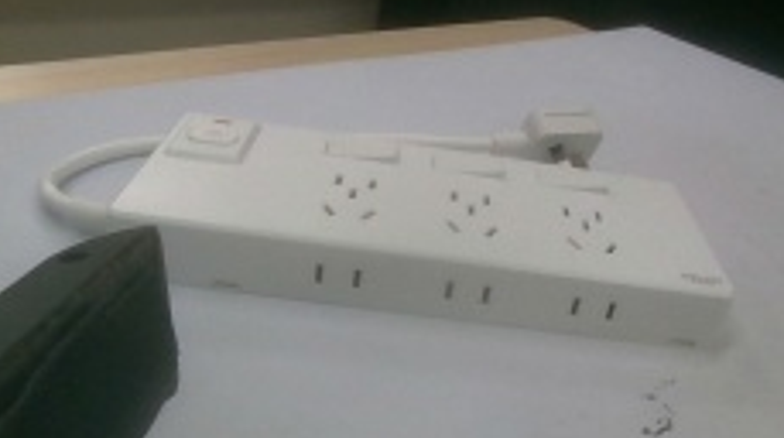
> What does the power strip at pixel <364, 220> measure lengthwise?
21.0 cm
